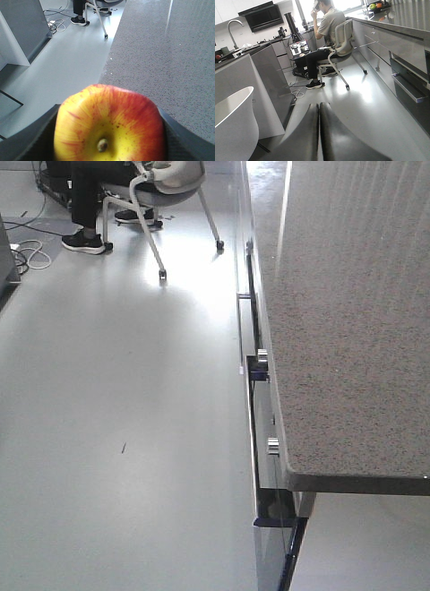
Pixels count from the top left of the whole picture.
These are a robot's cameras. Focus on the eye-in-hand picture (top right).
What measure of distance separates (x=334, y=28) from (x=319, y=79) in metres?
0.937

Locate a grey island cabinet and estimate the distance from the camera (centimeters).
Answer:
(266, 84), 169.7 centimeters

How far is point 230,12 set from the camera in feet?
13.058

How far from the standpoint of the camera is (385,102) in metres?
1.560

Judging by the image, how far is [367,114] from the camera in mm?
1492

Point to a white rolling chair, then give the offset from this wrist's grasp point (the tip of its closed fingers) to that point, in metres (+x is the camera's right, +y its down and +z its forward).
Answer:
[341,40], offset (0.304, -0.472, 2.085)

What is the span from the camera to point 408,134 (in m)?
1.158

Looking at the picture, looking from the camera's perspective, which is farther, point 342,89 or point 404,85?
point 342,89

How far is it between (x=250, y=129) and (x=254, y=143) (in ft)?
0.308

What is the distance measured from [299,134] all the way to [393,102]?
1.616 meters

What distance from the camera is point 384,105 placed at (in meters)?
1.522

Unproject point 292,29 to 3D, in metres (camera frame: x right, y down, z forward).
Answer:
(-0.497, -0.849, 3.210)

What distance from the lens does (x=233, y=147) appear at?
78.6 cm

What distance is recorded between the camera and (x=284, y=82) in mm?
2227

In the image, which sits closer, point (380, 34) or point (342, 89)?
point (380, 34)

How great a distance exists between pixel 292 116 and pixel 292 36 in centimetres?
173.2

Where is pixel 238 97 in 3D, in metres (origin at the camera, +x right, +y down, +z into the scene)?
(-0.534, 0.161, 1.130)

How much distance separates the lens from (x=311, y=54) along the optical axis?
2.489 meters

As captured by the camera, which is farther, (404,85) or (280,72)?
(280,72)
